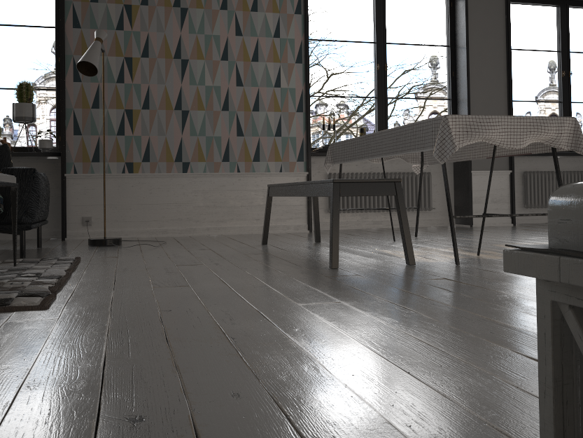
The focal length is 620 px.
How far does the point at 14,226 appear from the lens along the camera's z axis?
3385 mm

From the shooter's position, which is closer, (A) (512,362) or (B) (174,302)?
(A) (512,362)

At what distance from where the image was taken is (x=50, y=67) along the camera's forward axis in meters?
34.2

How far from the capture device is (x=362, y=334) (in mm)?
1709

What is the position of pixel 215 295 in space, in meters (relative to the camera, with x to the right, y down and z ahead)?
(-0.29, 0.29, 2.41)

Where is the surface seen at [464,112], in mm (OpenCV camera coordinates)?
(1859, -1145, 6627)

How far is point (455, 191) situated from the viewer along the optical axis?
686cm

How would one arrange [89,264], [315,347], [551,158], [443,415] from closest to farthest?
1. [443,415]
2. [315,347]
3. [89,264]
4. [551,158]

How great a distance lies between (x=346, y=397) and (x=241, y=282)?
1600 millimetres

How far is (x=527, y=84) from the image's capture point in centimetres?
4220

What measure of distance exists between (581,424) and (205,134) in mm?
5455

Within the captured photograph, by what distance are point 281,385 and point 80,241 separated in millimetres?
4511

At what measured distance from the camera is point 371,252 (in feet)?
13.1

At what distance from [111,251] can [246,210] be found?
186cm

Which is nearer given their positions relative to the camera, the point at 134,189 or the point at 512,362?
the point at 512,362

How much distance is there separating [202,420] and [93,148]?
16.2 feet

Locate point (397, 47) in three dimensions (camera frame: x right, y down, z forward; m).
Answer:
(6.90, -11.12, 39.65)

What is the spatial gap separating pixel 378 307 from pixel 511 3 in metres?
5.99

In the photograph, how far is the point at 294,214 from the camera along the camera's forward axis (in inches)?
242

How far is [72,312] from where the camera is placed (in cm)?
206

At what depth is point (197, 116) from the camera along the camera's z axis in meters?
5.86

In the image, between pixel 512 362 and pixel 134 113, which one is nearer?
pixel 512 362

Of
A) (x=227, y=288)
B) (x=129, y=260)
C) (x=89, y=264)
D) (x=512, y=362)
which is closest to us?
(x=512, y=362)
